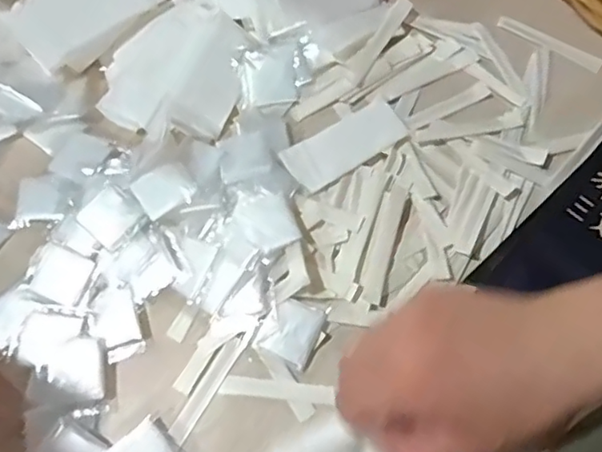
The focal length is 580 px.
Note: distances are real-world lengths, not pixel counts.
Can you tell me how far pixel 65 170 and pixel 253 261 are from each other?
17.4cm

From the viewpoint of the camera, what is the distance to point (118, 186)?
17.34 inches

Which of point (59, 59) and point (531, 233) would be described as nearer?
point (531, 233)

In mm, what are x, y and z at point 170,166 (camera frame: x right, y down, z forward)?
(-100, -45, 442)

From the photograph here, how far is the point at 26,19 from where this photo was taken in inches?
18.19

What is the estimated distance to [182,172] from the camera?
440 millimetres

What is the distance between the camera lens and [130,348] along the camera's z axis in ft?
1.343

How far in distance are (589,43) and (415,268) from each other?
0.831ft

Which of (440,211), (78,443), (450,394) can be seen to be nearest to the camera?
(450,394)

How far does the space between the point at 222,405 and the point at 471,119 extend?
289 mm

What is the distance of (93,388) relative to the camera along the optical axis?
15.69 inches

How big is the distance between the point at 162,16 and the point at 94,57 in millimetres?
67

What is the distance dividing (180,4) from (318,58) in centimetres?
12.6

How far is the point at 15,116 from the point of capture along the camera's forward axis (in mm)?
464

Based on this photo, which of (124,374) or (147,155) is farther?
(147,155)

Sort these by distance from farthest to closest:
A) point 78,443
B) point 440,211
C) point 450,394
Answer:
point 440,211
point 78,443
point 450,394

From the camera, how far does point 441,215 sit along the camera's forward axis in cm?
43.5

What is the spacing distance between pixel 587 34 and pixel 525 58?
58mm

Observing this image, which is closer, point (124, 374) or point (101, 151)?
point (124, 374)

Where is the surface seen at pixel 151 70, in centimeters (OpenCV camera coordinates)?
(-12.4, -12.9, 48.0)

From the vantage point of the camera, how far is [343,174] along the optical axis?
45.0 cm

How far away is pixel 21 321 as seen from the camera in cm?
41.7

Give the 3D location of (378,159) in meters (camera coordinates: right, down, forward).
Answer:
(0.060, -0.052, 0.451)
